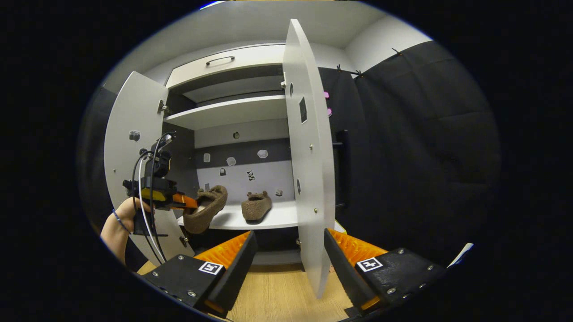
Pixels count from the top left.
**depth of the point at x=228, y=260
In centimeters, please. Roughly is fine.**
About 8 centimeters.

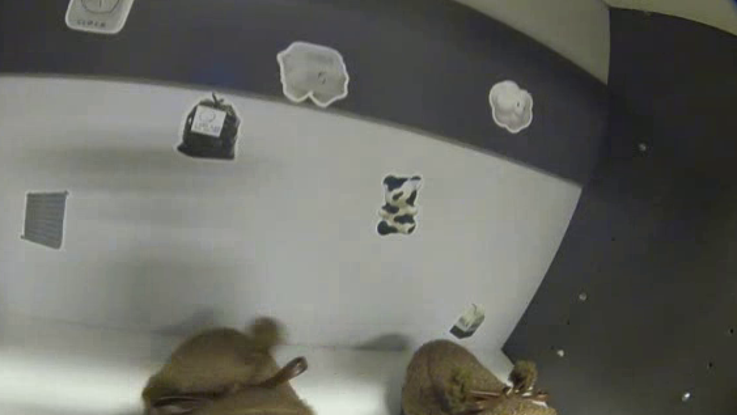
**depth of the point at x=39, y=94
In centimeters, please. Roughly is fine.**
About 18 centimeters.

